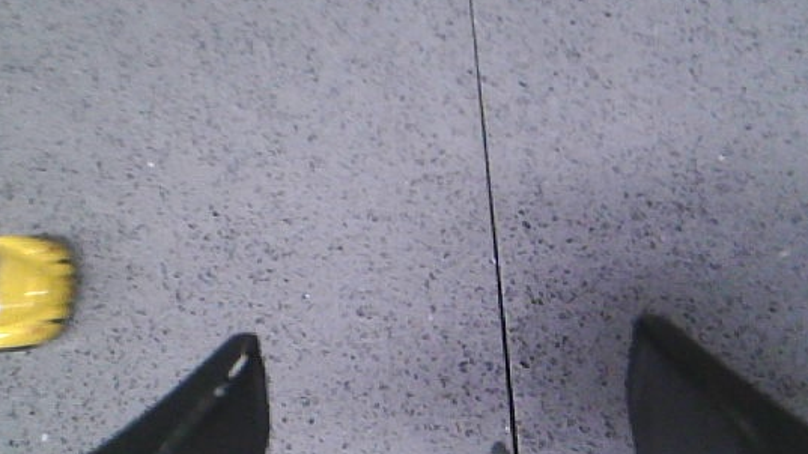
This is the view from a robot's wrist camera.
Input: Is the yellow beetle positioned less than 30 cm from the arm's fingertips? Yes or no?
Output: yes
